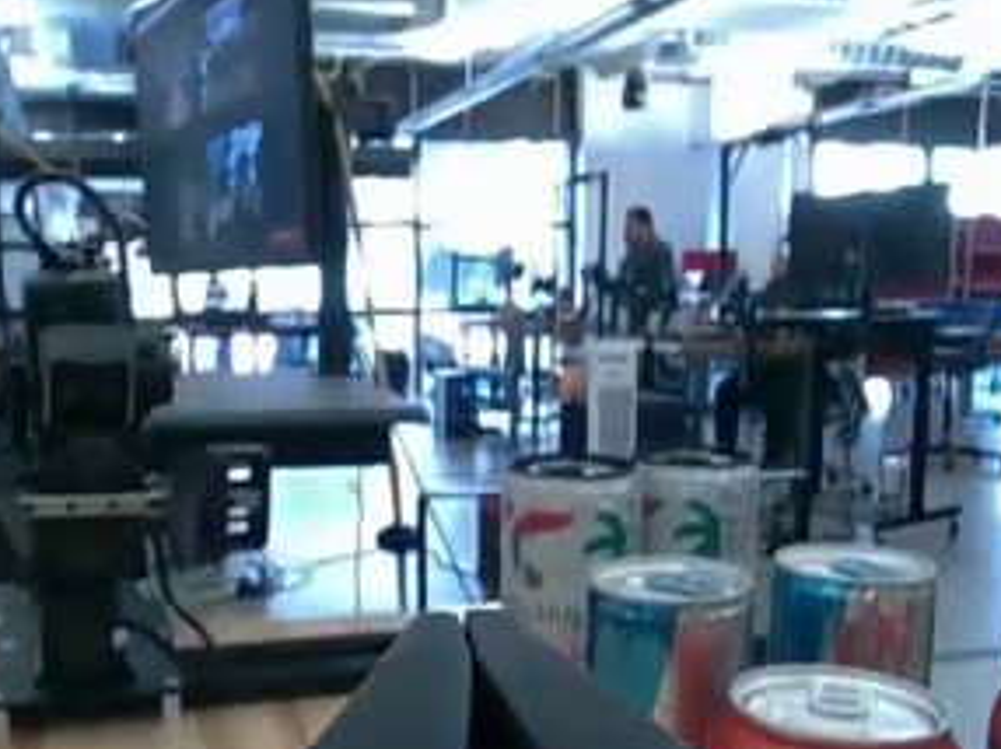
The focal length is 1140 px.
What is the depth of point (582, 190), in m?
5.340
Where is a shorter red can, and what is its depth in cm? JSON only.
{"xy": [831, 733], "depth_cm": 27.7}
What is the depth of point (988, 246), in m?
4.792
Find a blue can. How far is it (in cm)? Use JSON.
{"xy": [666, 603], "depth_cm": 35.1}
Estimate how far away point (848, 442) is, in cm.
468.3
